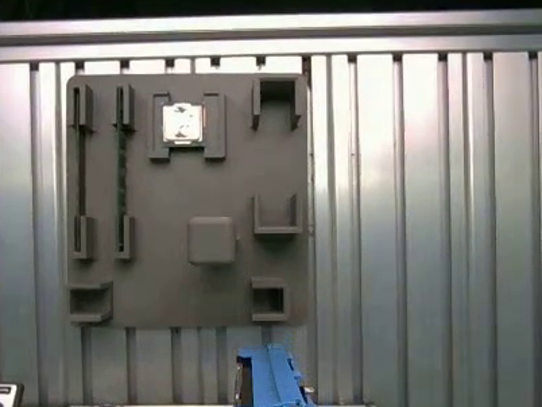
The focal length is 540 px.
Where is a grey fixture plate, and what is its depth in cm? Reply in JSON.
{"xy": [190, 289], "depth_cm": 46.2}
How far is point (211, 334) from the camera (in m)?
0.468
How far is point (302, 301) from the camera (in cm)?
46.3
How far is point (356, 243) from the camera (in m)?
0.470
